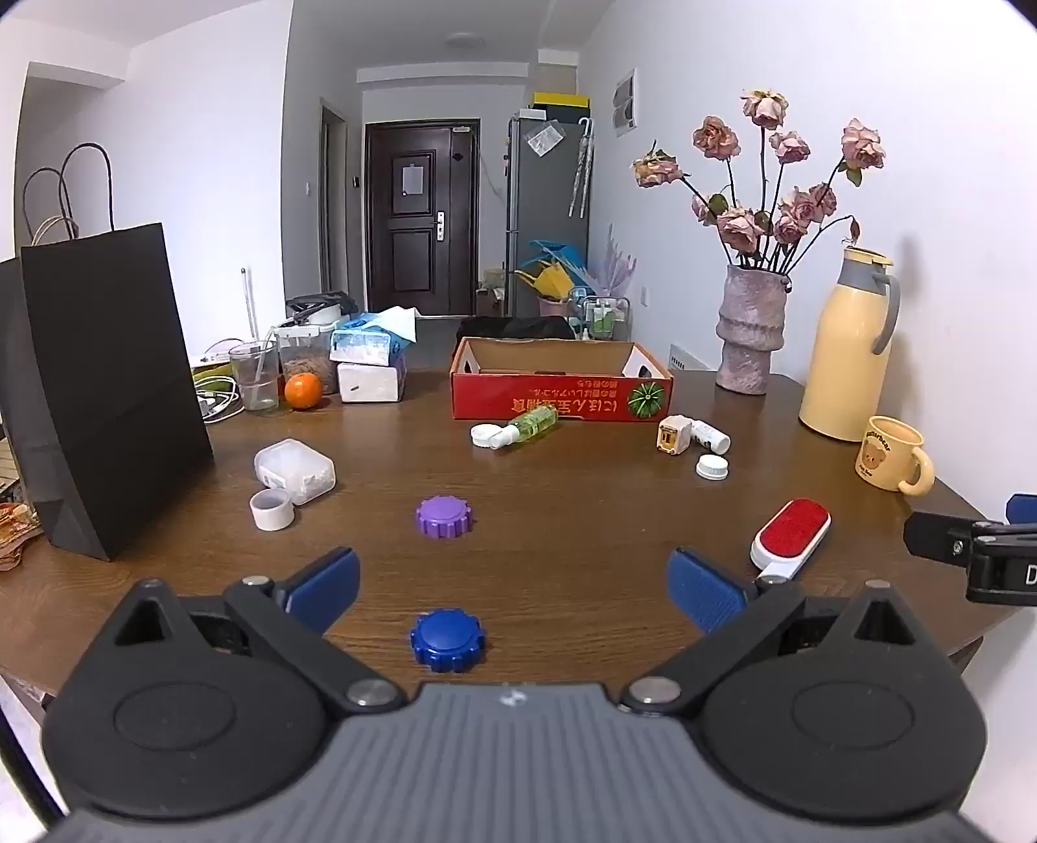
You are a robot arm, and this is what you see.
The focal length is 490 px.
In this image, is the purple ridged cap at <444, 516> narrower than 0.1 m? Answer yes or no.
yes
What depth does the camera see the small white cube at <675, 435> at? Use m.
0.624
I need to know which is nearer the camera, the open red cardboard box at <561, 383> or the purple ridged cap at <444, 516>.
purple ridged cap
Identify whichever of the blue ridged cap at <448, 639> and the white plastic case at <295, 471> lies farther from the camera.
white plastic case
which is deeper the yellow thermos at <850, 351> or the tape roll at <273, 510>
yellow thermos
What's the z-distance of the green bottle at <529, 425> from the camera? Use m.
0.656
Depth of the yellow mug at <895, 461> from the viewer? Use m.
0.521
